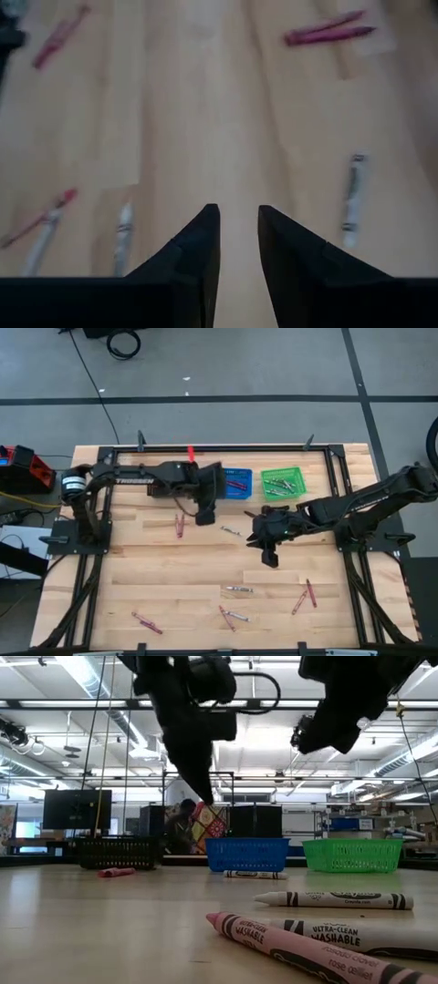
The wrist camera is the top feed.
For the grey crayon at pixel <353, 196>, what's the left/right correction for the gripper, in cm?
Should be 10.5cm to the right.
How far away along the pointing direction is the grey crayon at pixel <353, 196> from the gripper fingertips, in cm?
12.5cm or so.
